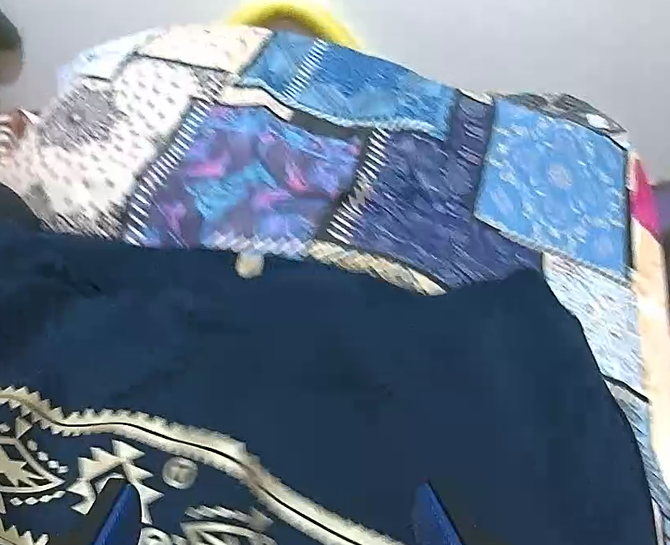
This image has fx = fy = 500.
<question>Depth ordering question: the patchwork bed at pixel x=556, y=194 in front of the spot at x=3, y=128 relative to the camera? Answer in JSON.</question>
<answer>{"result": true}</answer>
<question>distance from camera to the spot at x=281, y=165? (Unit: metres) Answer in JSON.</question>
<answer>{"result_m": 0.462}</answer>
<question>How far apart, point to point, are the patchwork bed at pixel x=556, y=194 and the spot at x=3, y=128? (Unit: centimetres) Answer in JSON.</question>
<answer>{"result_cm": 92.8}</answer>
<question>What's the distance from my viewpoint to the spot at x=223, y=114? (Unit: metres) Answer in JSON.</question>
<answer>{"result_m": 0.503}</answer>
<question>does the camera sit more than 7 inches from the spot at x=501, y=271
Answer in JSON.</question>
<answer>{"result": true}</answer>
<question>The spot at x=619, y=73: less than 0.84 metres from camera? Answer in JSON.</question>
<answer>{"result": false}</answer>
